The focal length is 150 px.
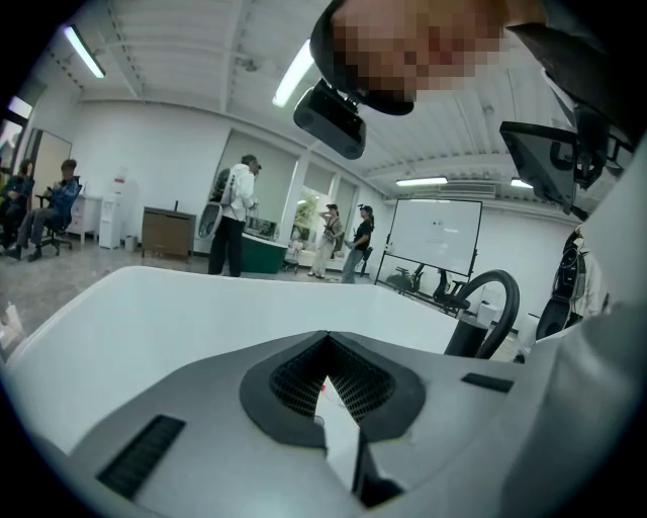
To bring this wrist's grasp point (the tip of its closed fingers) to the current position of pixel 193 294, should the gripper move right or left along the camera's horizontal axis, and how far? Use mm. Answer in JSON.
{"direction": "left", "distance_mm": 501}

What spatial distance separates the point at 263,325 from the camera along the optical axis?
23.30 inches

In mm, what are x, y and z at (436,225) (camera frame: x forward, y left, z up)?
(1631, -1377, 394)

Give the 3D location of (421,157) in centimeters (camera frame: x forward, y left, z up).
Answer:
(234.2, -184.2, 191.8)

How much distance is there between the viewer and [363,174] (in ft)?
11.696

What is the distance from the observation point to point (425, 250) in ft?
5.646

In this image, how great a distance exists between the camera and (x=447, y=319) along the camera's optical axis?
2.114 ft

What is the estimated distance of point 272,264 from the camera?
2.486 m

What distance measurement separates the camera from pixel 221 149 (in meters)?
2.099

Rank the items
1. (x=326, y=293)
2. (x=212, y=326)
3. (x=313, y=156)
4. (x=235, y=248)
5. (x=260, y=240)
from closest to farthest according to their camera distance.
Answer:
1. (x=212, y=326)
2. (x=326, y=293)
3. (x=235, y=248)
4. (x=260, y=240)
5. (x=313, y=156)

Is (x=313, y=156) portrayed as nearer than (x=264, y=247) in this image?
No

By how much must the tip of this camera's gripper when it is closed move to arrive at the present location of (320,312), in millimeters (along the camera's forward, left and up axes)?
(638, 30, -228)

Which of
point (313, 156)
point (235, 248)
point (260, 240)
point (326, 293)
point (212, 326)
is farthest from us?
point (313, 156)

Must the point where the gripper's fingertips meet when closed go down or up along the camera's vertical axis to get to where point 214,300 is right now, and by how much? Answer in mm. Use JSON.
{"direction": "down", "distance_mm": 116}

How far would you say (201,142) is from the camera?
1.858 meters

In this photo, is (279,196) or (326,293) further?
(279,196)

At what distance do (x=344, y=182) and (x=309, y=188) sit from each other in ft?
3.278

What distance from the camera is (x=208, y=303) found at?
487 mm

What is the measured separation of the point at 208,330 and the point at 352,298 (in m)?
0.737

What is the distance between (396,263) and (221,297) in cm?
354.2

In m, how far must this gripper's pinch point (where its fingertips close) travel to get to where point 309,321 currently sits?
0.662

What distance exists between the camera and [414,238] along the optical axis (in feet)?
6.051

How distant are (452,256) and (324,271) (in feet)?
7.484

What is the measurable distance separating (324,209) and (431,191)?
285.6 centimetres

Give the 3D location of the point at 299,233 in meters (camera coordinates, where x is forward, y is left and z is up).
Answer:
(3.479, 0.592, 0.549)

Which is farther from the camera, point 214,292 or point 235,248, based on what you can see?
point 235,248

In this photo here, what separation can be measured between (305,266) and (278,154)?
2.530 metres
